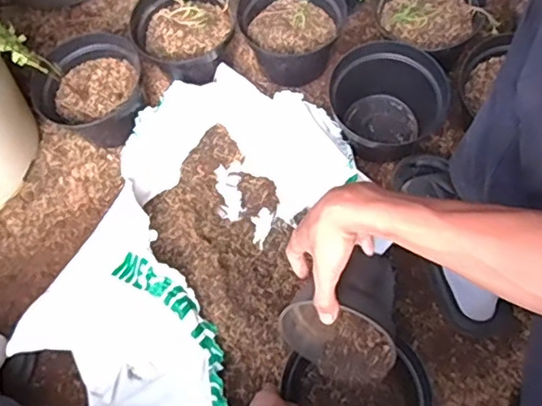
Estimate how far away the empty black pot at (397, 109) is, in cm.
91.6
